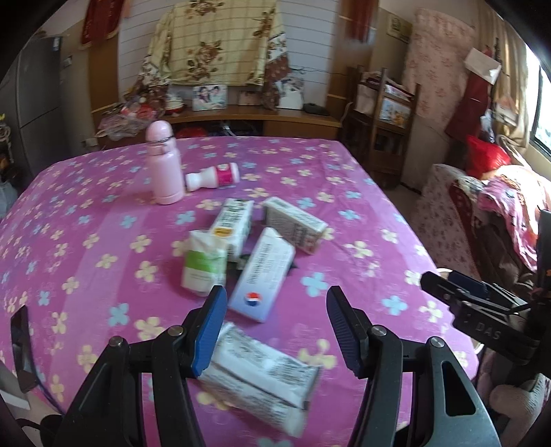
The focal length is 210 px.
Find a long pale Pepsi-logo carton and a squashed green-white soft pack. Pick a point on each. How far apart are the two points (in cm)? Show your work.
Long pale Pepsi-logo carton: at (263, 274), depth: about 25.8 cm
Squashed green-white soft pack: at (204, 263), depth: about 25.0 cm
Gap in the image plane: about 7.4 cm
Depth gap = 25.8 - 25.0 = 0.8 cm
Distance = sqrt(gap in the image plane^2 + depth gap^2) = sqrt(7.4^2 + 0.8^2) = 7.4 cm
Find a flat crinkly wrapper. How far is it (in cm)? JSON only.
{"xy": [255, 374], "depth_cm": 17.4}
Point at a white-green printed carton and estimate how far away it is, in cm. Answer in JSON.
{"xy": [233, 222], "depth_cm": 30.1}
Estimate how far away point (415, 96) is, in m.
1.026
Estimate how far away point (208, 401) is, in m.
0.163
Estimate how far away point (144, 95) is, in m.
1.018
